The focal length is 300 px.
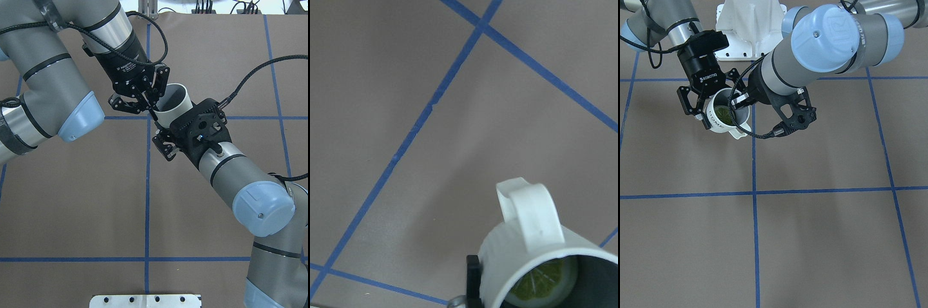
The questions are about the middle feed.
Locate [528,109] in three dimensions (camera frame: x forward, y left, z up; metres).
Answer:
(0.379, -0.082, 0.057)

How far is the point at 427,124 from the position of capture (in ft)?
1.186

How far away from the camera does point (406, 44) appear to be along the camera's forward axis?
31.6cm

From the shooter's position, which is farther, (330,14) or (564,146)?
(564,146)

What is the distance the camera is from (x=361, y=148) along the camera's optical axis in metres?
0.359

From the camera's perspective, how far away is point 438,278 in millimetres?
486

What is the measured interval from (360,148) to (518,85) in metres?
0.203

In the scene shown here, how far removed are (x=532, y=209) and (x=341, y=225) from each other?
33.0 cm

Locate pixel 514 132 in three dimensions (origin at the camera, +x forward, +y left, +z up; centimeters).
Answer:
(39.0, -6.6, 2.7)

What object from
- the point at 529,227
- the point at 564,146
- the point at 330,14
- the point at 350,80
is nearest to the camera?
the point at 529,227

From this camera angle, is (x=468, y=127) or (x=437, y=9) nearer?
(x=437, y=9)

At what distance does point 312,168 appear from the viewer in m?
0.359

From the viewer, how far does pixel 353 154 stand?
361 mm

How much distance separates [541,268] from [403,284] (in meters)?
0.343

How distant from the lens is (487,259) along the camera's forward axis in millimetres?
179

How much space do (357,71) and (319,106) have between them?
0.058 meters

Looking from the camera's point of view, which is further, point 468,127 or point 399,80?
point 468,127

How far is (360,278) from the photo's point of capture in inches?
17.85

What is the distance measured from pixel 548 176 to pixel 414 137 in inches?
8.01

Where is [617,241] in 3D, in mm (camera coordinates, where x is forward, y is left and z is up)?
(532, -274, -157)

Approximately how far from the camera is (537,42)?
342 mm

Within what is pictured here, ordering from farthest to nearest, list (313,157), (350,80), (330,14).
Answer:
(313,157) → (350,80) → (330,14)

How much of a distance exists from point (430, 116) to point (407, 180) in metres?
0.093
